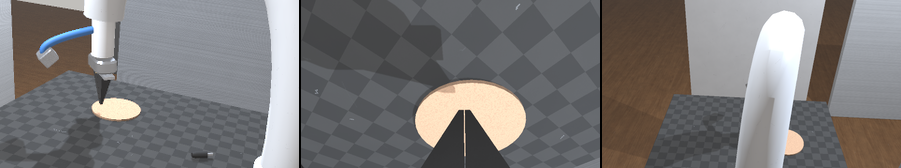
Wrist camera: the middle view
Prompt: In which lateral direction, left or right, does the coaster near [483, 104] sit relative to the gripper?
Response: right

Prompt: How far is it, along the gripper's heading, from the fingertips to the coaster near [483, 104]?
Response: 15 mm

